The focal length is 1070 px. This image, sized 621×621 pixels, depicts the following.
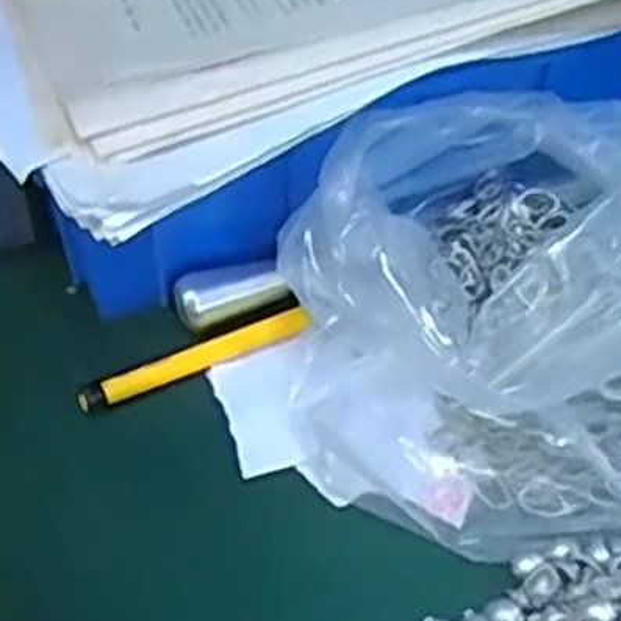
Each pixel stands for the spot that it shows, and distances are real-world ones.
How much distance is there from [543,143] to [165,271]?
153mm

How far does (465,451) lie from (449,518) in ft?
0.08

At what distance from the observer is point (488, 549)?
0.35 meters

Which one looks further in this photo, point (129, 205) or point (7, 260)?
point (7, 260)

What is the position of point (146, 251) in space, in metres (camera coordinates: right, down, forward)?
(-0.062, -0.023, 0.405)

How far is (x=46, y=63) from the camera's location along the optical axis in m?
0.37

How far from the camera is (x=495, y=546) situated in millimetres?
350

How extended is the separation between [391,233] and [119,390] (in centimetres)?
11.7

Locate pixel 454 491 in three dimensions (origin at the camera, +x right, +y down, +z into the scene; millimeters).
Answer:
(49, 61, 366)

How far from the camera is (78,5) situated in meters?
0.38

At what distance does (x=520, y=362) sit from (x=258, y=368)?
109 mm

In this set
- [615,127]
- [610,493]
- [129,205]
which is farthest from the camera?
[615,127]

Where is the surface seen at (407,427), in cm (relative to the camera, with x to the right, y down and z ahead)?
(3.5, 4.2, 38.5)

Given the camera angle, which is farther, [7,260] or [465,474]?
[7,260]

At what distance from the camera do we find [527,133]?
402 millimetres

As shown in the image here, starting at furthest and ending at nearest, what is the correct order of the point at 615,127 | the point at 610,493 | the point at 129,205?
the point at 615,127 > the point at 610,493 > the point at 129,205

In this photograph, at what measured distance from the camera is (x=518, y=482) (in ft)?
1.19

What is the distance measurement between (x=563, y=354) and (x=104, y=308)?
18.7 cm

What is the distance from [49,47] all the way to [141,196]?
0.08 metres

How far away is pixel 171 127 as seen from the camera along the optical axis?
0.34 metres

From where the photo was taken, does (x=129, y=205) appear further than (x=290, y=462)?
No

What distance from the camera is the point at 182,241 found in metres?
0.40

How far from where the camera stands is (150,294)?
1.378 feet
